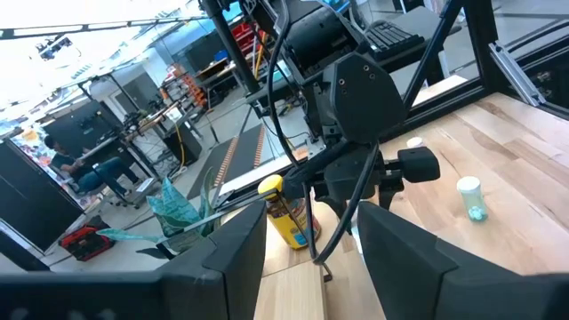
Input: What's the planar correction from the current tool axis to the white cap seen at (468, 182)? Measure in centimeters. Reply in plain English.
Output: The sideways and vertical offset from the gripper's axis to the white cap seen at (468, 182) is 23.3 cm to the right and 10.1 cm down.
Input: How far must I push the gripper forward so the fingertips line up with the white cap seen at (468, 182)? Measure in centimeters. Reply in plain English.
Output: Measured along the approach axis, the fingertips are short of the white cap seen at (468, 182) by 25.6 cm.
